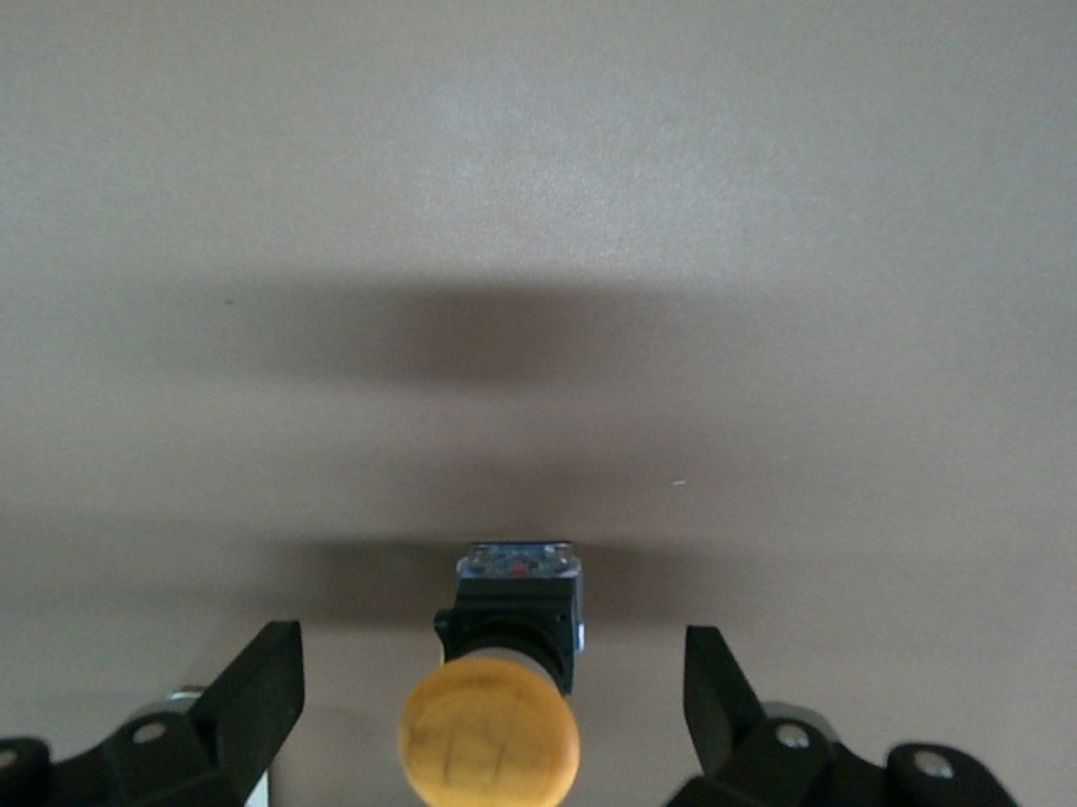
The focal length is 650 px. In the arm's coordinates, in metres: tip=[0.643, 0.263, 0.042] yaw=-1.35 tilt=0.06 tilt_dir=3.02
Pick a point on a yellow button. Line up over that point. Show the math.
Yellow button: at (490, 737)
Spot straight below the gripper: (499, 642)
Error right in the image ≈ 0.001 m
Error up in the image ≈ -0.001 m
Image right, in the arm's axes = (cos(yaw), sin(yaw)) = (cos(-1.35), sin(-1.35)) = (0.219, -0.976)
Image up, in the arm's axes = (-sin(yaw), cos(yaw)) = (0.976, 0.219)
Move = error right × image right + error up × image up = 0.001 × (0.219, -0.976) + (-0.001) × (0.976, 0.219) = (-0.001, -0.001) m
New position = tip + move = (0.643, 0.263) + (-0.001, -0.001) = (0.642, 0.262) m
Distance to move = √((-0.001)² + (-0.001)²) = 0.001 m
Lined up to begin with (within 0.02 m)? 0.001 < 0.02, so yes
